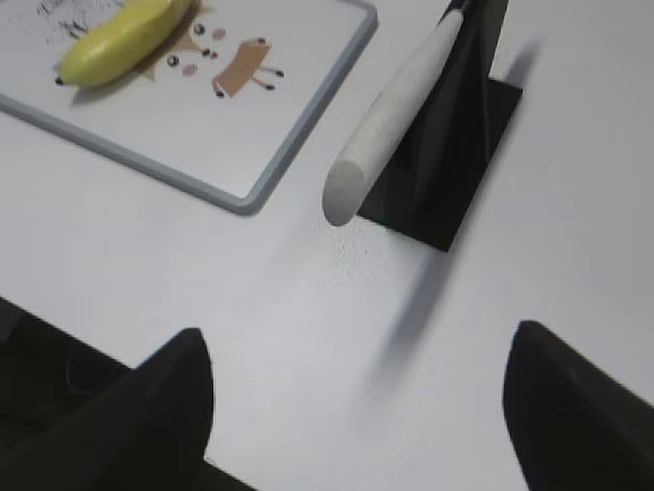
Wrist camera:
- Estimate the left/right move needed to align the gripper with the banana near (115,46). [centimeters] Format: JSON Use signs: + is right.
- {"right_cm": -17.9}
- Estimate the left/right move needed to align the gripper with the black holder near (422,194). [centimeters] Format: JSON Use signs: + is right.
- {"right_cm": 4.5}
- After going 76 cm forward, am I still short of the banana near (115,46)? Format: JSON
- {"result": false}
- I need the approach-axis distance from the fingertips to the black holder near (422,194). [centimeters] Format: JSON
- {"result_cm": 25.6}
